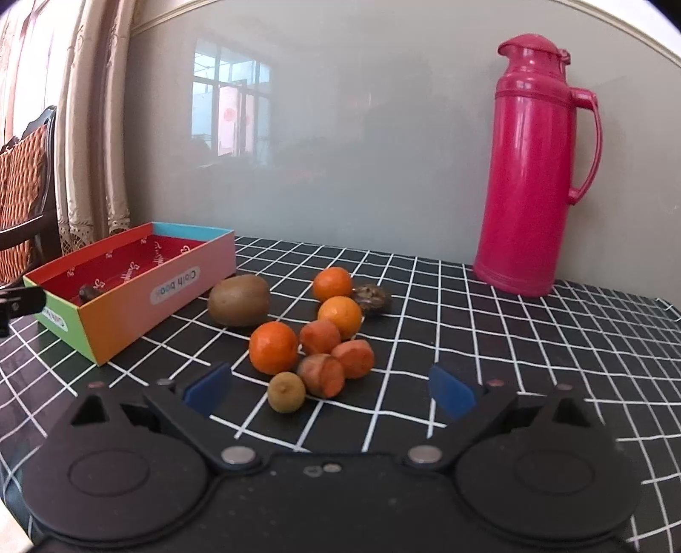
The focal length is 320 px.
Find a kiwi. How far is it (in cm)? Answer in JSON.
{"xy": [238, 300], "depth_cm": 28.0}
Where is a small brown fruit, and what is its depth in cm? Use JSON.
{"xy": [286, 392], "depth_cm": 20.0}
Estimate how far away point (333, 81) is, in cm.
46.9
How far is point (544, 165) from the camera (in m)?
0.330
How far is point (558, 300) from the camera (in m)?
0.385
